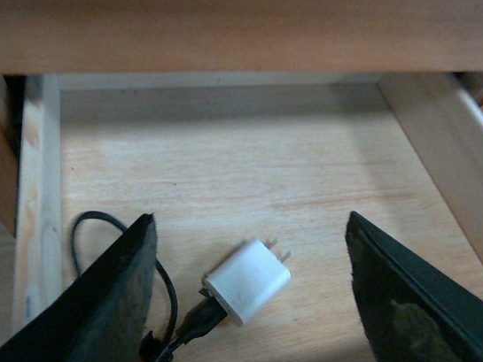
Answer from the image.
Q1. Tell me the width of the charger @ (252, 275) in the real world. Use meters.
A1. 0.053 m

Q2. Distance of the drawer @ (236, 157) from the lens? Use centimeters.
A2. 31.8 cm

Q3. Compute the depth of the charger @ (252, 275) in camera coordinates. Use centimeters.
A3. 24.3 cm

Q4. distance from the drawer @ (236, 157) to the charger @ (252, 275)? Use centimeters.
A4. 11.1 cm

